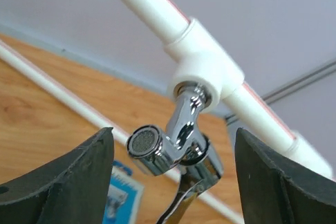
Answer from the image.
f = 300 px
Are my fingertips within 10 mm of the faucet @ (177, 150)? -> no
